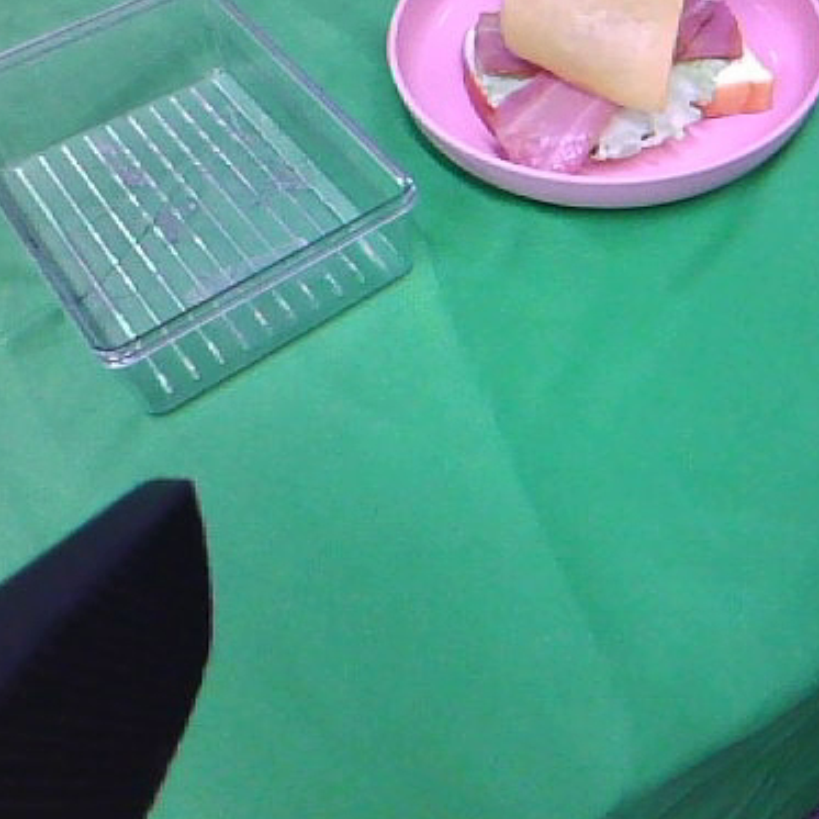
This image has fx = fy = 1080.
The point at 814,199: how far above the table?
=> Its height is 0.0 inches.
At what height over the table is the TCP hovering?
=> The drop is 9.6 inches.
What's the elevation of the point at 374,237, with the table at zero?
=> Its height is 1.3 inches.
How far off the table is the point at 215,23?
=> Its height is 1.2 inches.
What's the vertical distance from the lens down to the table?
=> The camera is at 14.1 inches.
